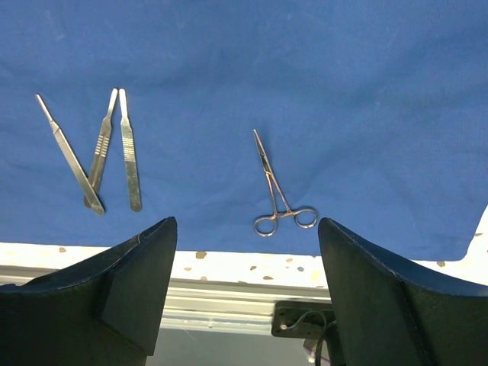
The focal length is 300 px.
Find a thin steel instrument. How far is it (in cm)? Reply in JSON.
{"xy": [95, 203], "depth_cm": 29.9}
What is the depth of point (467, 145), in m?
0.252
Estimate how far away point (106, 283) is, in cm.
7.5
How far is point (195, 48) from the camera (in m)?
0.216
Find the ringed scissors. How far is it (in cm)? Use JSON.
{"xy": [277, 215], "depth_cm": 29.8}
